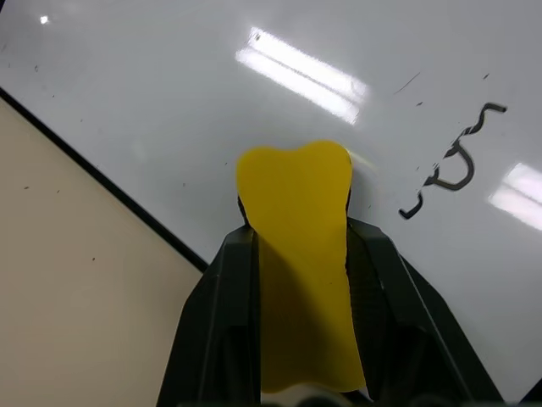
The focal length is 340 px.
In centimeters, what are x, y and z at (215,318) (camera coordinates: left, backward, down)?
(1.0, -6.5, 2.3)

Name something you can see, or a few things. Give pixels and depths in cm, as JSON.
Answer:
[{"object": "squiggle", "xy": [460, 182], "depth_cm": 10.4}]

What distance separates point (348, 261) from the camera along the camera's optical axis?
0.090 metres

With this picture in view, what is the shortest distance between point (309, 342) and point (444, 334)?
0.117ft

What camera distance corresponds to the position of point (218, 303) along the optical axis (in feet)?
0.222

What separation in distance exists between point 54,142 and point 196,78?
0.069 metres

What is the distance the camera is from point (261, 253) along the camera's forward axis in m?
0.092

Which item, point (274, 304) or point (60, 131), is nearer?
point (274, 304)

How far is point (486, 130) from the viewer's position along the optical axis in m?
0.104

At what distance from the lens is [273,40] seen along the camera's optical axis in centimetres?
12.6

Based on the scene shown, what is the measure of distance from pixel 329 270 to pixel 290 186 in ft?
0.085

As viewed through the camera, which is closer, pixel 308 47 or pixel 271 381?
pixel 271 381

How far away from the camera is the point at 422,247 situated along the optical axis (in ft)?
0.345

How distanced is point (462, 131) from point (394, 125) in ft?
0.069

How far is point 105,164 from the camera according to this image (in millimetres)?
133

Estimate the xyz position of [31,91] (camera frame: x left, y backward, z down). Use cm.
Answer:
(10.7, -15.1, -5.1)

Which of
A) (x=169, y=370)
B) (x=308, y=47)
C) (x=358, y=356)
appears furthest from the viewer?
(x=308, y=47)

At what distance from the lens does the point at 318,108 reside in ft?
0.391
